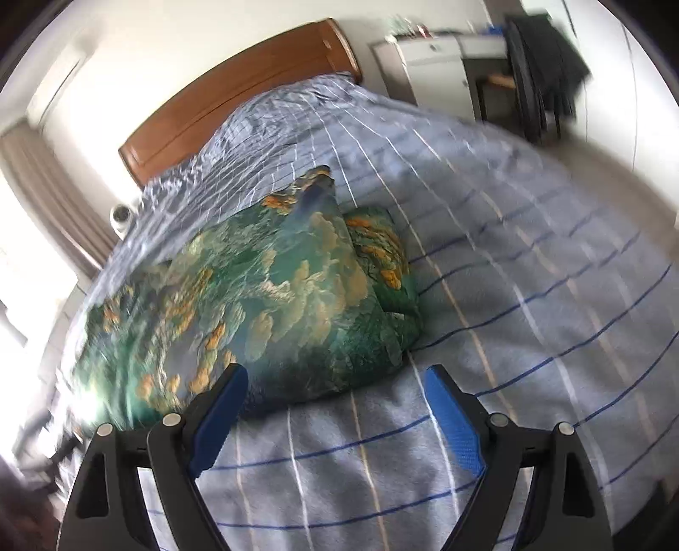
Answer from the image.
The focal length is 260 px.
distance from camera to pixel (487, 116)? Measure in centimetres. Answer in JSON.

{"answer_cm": 144}

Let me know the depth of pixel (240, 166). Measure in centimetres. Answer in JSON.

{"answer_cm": 81}

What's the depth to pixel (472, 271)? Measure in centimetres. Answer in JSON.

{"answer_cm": 20}

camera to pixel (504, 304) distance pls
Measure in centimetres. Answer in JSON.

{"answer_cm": 17}

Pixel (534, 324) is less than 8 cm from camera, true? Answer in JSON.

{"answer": false}

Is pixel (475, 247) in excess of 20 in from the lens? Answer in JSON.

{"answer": false}

